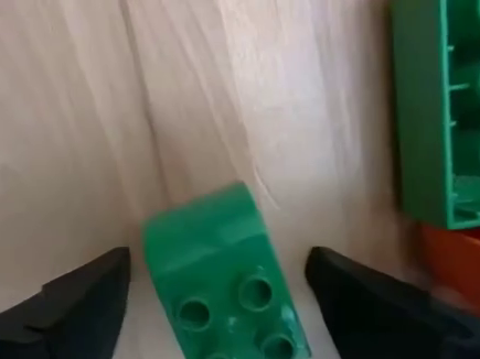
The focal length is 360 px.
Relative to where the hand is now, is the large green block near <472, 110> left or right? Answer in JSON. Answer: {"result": "right"}
